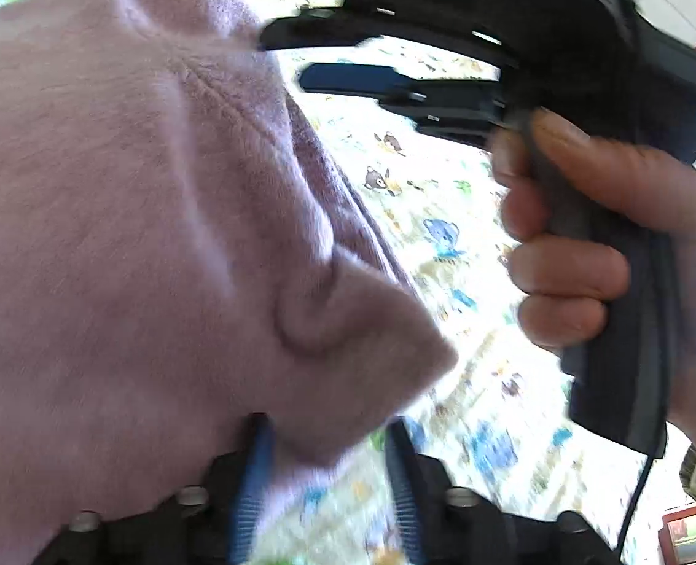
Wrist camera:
> distance camera pixel <515, 484>
Round it. Answer in a sentence.
It's 8 in away.
> distance camera pixel <91, 234>
Round it. Answer in a sentence.
It's 4 in away.
> distance camera pixel <539, 298>
Round it. Answer in a sentence.
It's 5 in away.
> distance camera pixel <111, 499>
Round it. Answer in a sentence.
It's 3 in away.
> distance camera pixel <135, 193>
Round it. Answer in a sentence.
It's 5 in away.
> distance camera pixel <252, 370>
Round it. Answer in a sentence.
It's 5 in away.
> Is the gap between the camera and pixel <418, 503> smaller than 1 in?
nope
> Can you estimate how far pixel <252, 370> is from pixel <539, 298>? Round it. Tell me briefly.
Just about 4 in.
